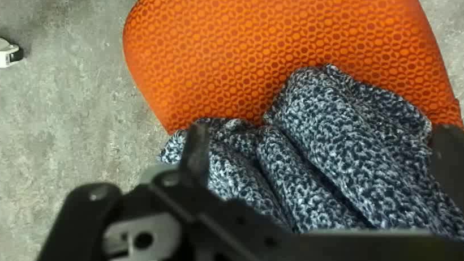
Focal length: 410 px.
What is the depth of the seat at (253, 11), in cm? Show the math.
True span ≈ 51.7 cm
Endpoints: (129, 14), (421, 8)
Span in pixels = √((421 - 129)² + (14 - 8)²) = 292 px
Distance = focal length × true span / span in pixels = 410 × 51.7 / 292 = 72.6 cm
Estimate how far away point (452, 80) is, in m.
1.21
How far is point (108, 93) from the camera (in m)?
1.41
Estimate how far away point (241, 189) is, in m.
0.56
